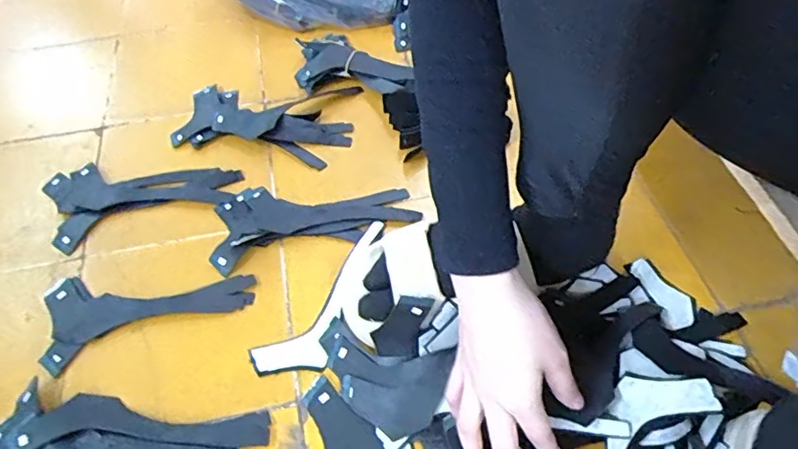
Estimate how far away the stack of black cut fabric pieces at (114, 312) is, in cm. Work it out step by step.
Edge pixels: (39, 360), (257, 280)
Physical size ≈ 22.3 cm
Size in pixels = √((257 - 39)² + (360 - 280)²) = 232 px
Focal length ≈ 540 px
Distance = focal length · physical size / size in pixels = 540 · 22.3 / 232 = 51.9 cm
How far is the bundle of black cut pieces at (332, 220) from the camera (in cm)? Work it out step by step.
Edge pixels: (212, 252), (410, 195)
Physical size ≈ 22.0 cm
Size in pixels = √((410 - 212)² + (252 - 195)²) = 206 px
Distance = focal length · physical size / size in pixels = 540 · 22.0 / 206 = 57.7 cm
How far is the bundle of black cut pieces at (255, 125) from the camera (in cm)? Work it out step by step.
Edge pixels: (170, 136), (351, 137)
Physical size ≈ 22.4 cm
Size in pixels = √((351 - 170)² + (137 - 136)²) = 181 px
Distance = focal length · physical size / size in pixels = 540 · 22.4 / 181 = 66.8 cm
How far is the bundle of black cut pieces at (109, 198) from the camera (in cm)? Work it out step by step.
Edge pixels: (52, 240), (243, 174)
Physical size ≈ 22.9 cm
Size in pixels = √((243 - 52)² + (240 - 174)²) = 202 px
Distance = focal length · physical size / size in pixels = 540 · 22.9 / 202 = 61.2 cm
